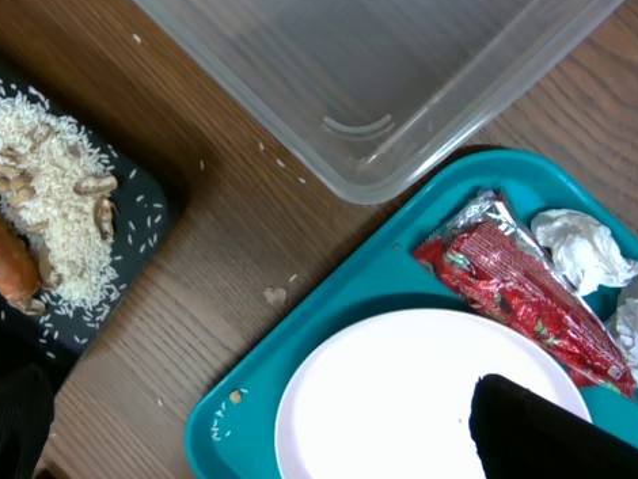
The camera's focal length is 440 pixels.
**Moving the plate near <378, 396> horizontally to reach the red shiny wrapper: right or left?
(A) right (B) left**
A

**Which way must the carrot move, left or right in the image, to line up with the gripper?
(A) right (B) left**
A

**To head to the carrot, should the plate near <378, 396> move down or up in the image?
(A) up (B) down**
A

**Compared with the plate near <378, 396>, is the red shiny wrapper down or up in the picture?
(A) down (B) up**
B

